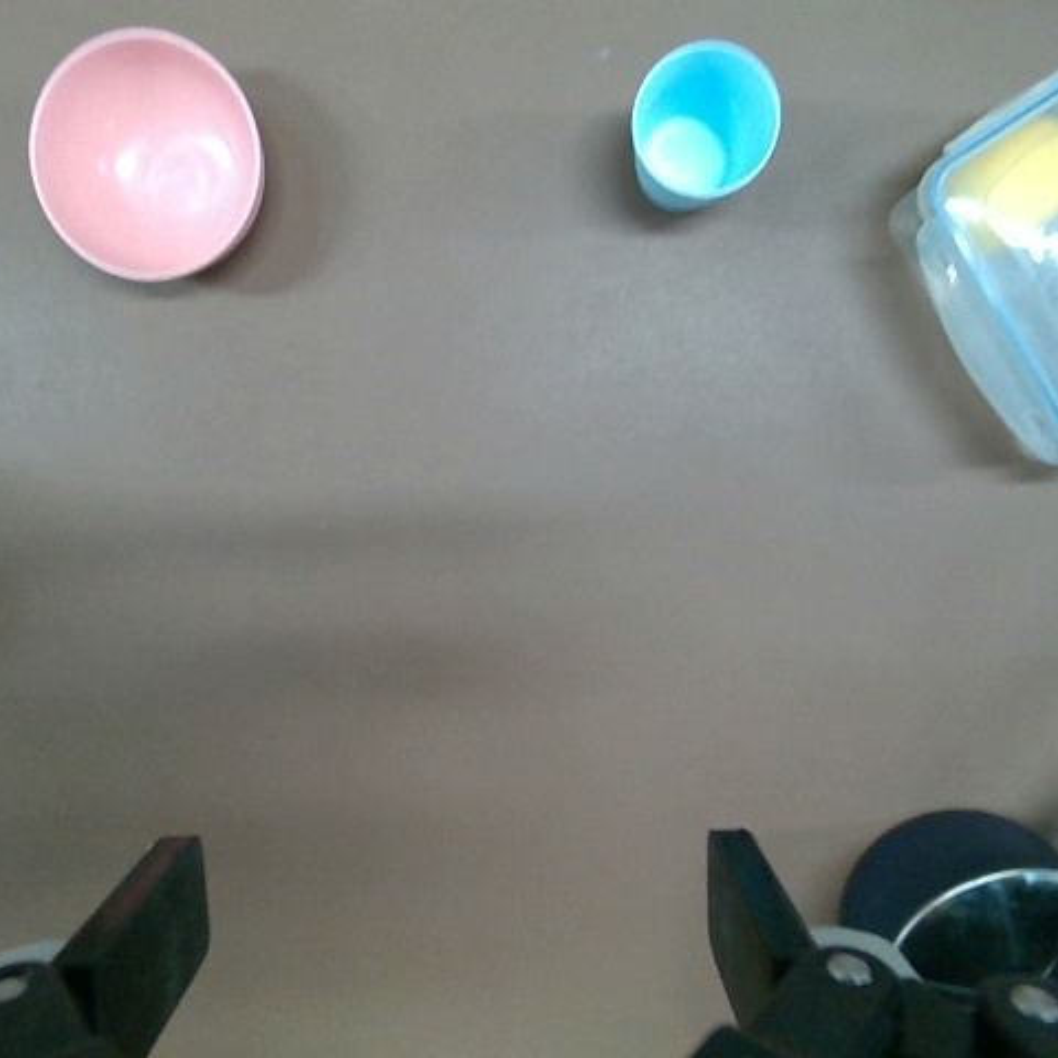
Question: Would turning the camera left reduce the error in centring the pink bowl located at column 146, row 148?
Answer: yes

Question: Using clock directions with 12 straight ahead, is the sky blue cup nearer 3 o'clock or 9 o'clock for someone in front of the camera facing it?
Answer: 9 o'clock

